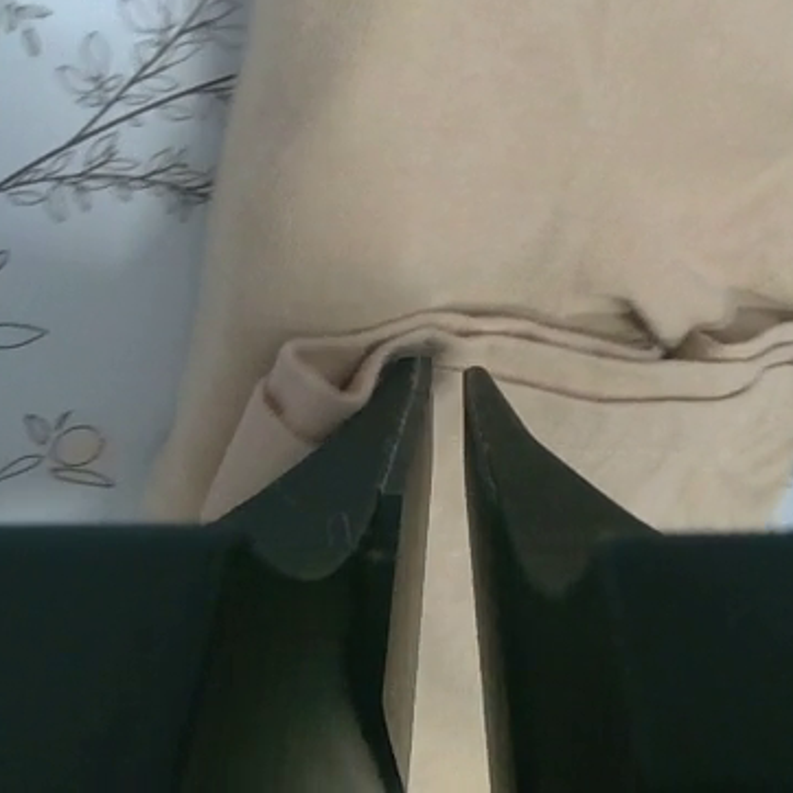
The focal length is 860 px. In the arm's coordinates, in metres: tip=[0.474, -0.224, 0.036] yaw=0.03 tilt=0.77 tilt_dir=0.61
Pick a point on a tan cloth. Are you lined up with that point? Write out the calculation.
Tan cloth: pixel (614, 9)
Where the gripper would land, going straight down: (412, 358)
Error right in the image ≈ 0.053 m
Error up in the image ≈ 0.054 m
Image right, in the arm's axes = (cos(yaw), sin(yaw)) = (cos(0.03), sin(0.03)) = (1.000, 0.030)
Image up, in the arm's axes = (-sin(yaw), cos(yaw)) = (-0.030, 1.000)
Move = error right × image right + error up × image up = 0.053 × (1.000, 0.030) + 0.054 × (-0.030, 1.000) = (0.051, 0.056) m
Goal = tip + move = (0.474, -0.224) + (0.051, 0.056) = (0.525, -0.168) m
Length of the move = √(0.051² + 0.056²) = 0.076 m
Lined up (within 0.02 m)? 0.076 ≥ 0.02, so no
